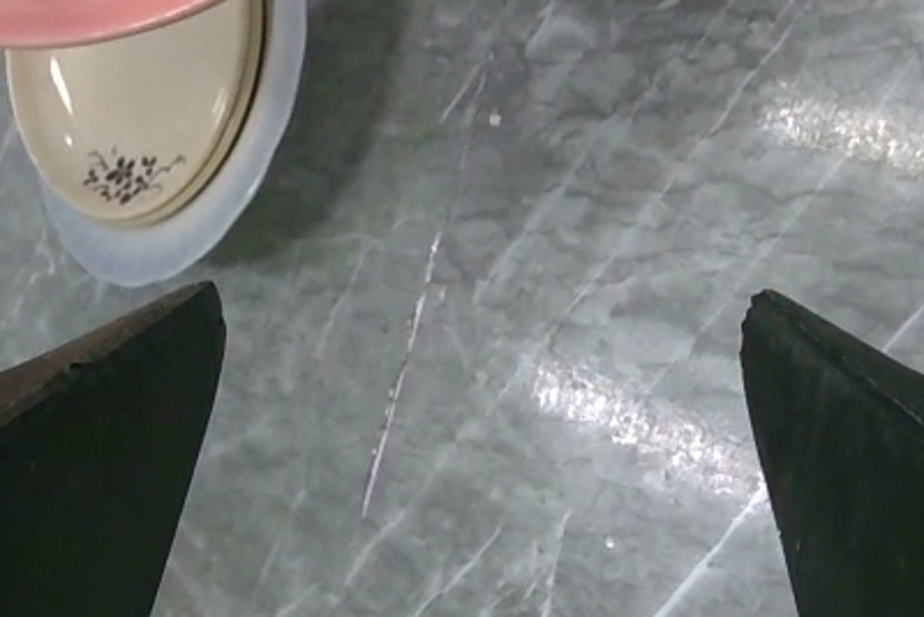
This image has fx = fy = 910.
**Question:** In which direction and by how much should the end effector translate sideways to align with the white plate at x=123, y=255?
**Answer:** Left by 0.147 m.

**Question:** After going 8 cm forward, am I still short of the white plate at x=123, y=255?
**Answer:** Yes.

